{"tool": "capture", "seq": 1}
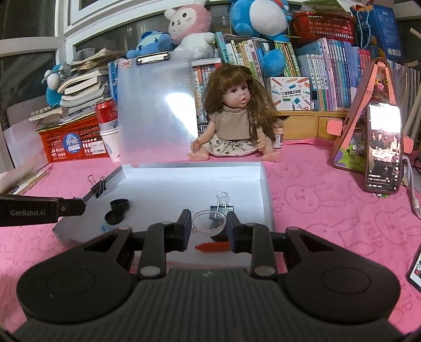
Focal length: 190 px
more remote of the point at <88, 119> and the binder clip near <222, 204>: point at <88, 119>
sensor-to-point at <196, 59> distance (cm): 50.7
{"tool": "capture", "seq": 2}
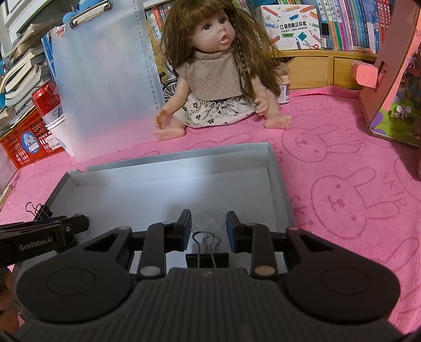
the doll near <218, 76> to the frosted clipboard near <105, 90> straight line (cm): 21.8
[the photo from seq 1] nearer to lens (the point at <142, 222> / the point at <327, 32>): point at <142, 222>
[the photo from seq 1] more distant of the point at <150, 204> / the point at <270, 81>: point at <270, 81>
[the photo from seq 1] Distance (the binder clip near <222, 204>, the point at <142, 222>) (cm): 12.7
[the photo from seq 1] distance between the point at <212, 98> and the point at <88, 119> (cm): 40.4
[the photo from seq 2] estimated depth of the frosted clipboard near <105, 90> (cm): 32.1
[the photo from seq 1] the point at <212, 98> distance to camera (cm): 45.1
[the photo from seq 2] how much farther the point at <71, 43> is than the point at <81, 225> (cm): 10.2
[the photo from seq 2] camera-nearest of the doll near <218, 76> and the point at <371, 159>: point at <371, 159>
